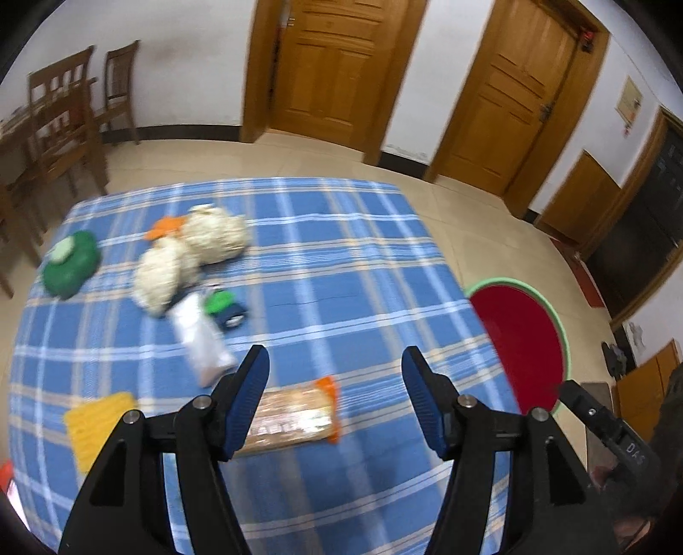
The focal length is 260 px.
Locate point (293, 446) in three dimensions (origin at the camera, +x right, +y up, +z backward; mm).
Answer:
(-33, -119, -162)

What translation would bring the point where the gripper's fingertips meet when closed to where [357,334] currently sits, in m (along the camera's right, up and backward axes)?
(0.017, -0.012, -0.101)

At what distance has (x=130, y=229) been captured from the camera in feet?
0.824

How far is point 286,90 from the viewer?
1.550m

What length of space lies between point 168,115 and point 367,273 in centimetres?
213.7

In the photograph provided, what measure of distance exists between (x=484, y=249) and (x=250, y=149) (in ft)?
5.326

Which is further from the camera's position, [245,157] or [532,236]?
[532,236]

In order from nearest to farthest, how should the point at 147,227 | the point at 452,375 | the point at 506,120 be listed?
the point at 452,375 < the point at 147,227 < the point at 506,120

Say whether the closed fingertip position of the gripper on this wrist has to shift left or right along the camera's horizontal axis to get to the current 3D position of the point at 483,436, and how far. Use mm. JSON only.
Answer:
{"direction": "right", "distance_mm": 41}

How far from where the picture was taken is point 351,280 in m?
0.269

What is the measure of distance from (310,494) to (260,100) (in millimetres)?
2005

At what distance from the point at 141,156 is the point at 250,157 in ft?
2.920

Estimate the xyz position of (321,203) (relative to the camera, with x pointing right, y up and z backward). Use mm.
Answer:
(-23, 106, -343)

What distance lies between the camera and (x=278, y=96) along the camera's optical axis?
1.592 metres

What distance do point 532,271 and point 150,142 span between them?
299.3cm

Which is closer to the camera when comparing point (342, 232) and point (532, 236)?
point (342, 232)

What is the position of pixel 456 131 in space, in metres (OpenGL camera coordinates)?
(0.782, 0.999, -1.411)

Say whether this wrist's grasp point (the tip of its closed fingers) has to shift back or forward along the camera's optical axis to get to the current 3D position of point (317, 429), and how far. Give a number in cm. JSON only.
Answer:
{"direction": "forward", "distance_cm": 2.5}

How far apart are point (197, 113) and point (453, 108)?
1.755 m

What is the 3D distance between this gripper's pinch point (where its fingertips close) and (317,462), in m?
0.100

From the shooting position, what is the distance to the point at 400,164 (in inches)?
65.16

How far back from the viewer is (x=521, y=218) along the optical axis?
71.57 inches

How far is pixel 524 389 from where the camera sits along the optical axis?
1.210 ft

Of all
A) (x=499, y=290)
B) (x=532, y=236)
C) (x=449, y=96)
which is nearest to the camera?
(x=499, y=290)

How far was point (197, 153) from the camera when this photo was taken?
1430 mm

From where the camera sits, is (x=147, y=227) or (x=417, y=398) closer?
(x=417, y=398)

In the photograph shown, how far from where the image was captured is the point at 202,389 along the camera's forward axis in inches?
6.75
